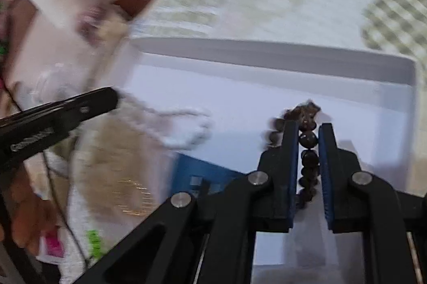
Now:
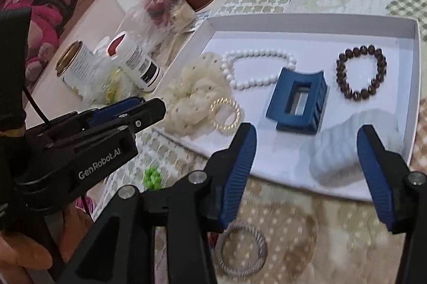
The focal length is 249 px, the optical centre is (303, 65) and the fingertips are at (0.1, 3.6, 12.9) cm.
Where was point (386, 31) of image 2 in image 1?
[361, 71]
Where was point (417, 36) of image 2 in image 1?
[414, 81]
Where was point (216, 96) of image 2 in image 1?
[119, 173]
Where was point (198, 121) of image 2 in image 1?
[103, 206]
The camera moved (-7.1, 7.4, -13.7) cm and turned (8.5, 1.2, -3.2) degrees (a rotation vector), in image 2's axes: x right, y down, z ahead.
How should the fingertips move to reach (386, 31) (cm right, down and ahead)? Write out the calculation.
In image 1: (361, 71)
Lens distortion: small
With the camera's turn undone = (361, 71) rotated by (-8.5, -1.2, 3.2) degrees = (355, 111)
Disparity in y = 111 - 31 = 80 px
Pixels from centre = 111 - 65 = 46 px
Depth = (focal length · move down - pixels from centre · move ahead) / disparity = (249 · 7.4 - 46 · (-13.7)) / 80 = (1842.6 - (-630.2)) / 80 = 2472.8 / 80 = 30.9 cm
Right of the camera ≈ 10.8 cm
Down from the camera ≈ -4.5 cm
Offset = (right, down, depth) - fingertips = (10.8, -4.5, 30.9) - (0.1, 3.6, 12.9) = (10.7, -8.1, 18.0) cm
Would the fingertips close on that exact spot? no
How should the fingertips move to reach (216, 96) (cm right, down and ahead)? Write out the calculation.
In image 1: (119, 173)
Lens distortion: too large to triangulate
Estimated depth ≈ 28.8 cm
Right of the camera ≈ -10.6 cm
Down from the camera ≈ 3.8 cm
Offset = (right, down, depth) - fingertips = (-10.6, 3.8, 28.8) - (0.1, 3.6, 12.9) = (-10.7, 0.2, 15.9) cm
Would the fingertips close on that exact spot? no
